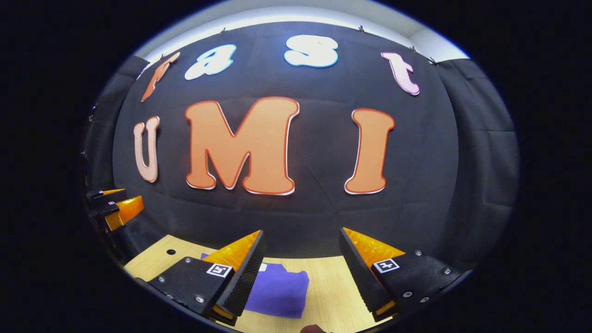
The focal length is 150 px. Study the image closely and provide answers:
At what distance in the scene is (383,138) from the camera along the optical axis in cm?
41.2

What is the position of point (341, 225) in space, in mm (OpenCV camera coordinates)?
(163, 228, 494)

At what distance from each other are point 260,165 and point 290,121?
0.16m

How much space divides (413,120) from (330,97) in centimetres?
34.9

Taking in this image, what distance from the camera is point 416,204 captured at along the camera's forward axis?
49.0 centimetres

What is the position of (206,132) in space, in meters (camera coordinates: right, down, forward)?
(-0.266, -0.128, 0.366)

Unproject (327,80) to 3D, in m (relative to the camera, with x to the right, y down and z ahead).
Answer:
(0.093, -0.311, 0.367)

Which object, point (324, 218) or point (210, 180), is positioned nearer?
point (210, 180)

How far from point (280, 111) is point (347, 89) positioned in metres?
0.22

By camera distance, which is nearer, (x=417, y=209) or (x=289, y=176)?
(x=289, y=176)

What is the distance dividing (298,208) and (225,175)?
254 millimetres

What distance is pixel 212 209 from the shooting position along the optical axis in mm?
448

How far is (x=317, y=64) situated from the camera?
1.164 ft

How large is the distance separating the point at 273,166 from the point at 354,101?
331 mm

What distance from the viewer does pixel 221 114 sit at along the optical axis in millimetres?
359

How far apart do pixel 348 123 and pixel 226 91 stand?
384 millimetres

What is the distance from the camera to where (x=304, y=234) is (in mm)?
499

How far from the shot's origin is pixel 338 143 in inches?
16.03

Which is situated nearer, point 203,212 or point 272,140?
point 272,140

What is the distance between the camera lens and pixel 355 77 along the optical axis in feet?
1.21

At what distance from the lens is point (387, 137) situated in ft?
1.36
